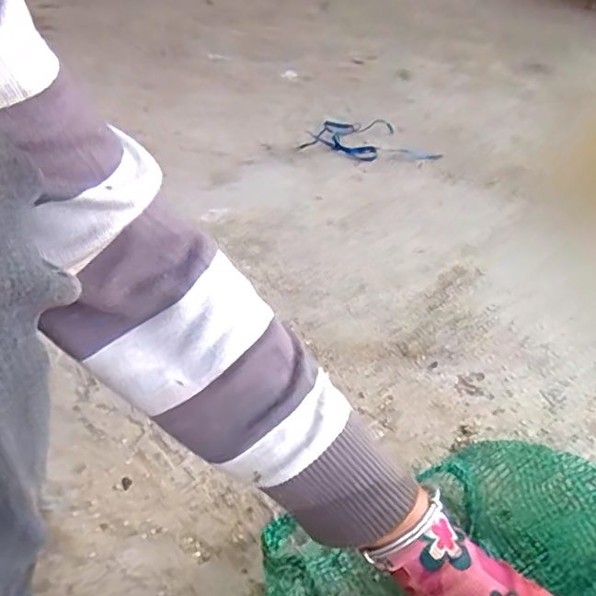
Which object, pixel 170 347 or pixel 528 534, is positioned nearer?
pixel 170 347

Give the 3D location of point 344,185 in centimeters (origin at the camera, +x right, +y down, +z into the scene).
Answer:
(9.2, -22.3, 115.5)

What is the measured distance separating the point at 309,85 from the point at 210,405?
140.6 centimetres

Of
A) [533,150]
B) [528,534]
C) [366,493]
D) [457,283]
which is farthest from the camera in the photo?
[533,150]

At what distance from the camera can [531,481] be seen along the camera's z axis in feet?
1.701

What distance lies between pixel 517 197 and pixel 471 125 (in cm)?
47.0

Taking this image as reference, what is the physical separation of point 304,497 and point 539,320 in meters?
0.641

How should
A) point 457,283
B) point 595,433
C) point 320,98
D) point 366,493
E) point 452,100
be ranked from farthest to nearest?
point 452,100 → point 320,98 → point 457,283 → point 595,433 → point 366,493

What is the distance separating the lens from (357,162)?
1229mm

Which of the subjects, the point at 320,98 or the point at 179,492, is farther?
the point at 320,98

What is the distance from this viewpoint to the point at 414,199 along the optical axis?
3.652 ft

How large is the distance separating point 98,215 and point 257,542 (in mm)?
364

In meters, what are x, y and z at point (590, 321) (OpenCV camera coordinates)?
(0.432, 0.035, 0.862)

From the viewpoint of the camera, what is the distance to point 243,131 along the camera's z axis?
141.8 cm

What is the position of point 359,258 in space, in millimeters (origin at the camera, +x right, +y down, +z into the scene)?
(99, -63, 945)

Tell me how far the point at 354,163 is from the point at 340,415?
98.5 centimetres

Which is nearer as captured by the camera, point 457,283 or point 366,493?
point 366,493

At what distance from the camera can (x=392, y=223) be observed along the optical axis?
1042mm

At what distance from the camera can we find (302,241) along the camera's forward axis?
95.8 cm

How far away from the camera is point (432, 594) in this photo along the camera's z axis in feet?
1.054

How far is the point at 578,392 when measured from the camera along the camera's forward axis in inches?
28.29

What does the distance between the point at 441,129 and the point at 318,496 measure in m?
1.304

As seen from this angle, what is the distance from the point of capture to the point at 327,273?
0.883 meters
